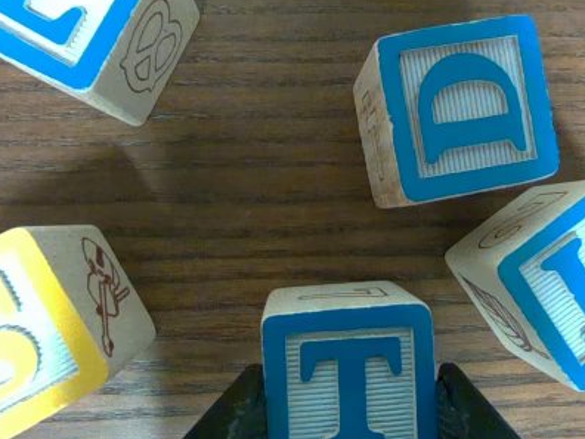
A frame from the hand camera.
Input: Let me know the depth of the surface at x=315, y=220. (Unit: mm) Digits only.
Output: 113
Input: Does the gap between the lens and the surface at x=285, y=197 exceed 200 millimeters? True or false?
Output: false
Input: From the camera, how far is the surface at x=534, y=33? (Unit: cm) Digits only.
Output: 8
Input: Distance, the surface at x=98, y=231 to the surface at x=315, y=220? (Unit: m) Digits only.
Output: 0.05
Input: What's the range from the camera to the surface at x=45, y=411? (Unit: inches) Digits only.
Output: 3
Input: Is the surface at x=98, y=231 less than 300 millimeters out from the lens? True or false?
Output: true
